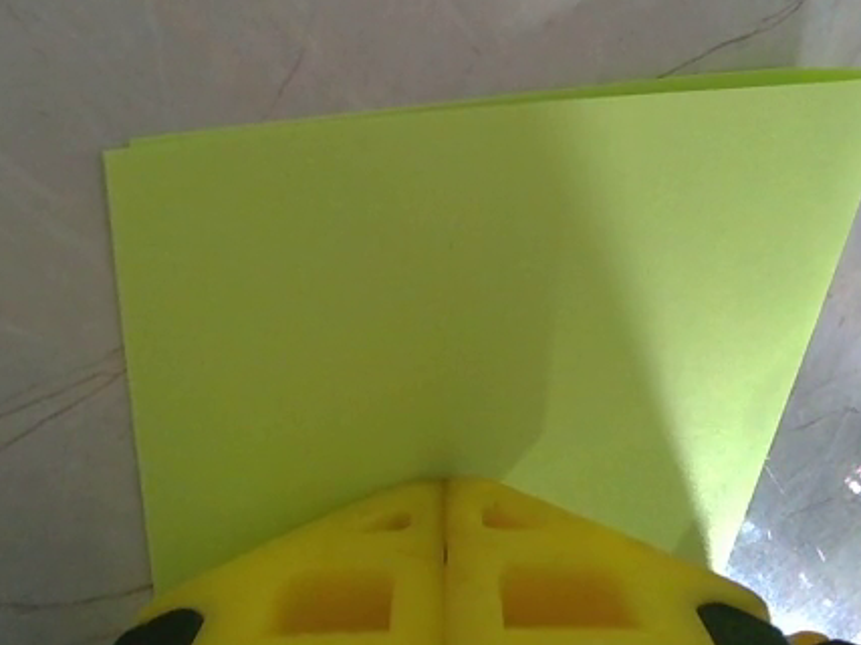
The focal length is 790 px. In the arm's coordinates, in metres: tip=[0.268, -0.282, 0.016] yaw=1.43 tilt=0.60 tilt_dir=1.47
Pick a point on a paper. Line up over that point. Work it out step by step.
Paper: at (553, 291)
Where the gripper would land: (438, 516)
Error right in the picture ≈ 0.013 m
Error up in the picture ≈ 0.028 m
Picture right, in the arm's axes = (cos(yaw), sin(yaw)) = (cos(1.43), sin(1.43)) = (0.140, 0.990)
Picture up, in the arm's axes = (-sin(yaw), cos(yaw)) = (-0.990, 0.140)
Move = error right × picture right + error up × picture up = 0.013 × (0.140, 0.990) + 0.028 × (-0.990, 0.140) = (-0.026, 0.017) m
Target = tip + move = (0.268, -0.282) + (-0.026, 0.017) = (0.242, -0.265) m
Distance to move = √((-0.026)² + 0.017²) = 0.031 m
Lined up before the move (within 0.02 m)? 0.031 ≥ 0.02, so no
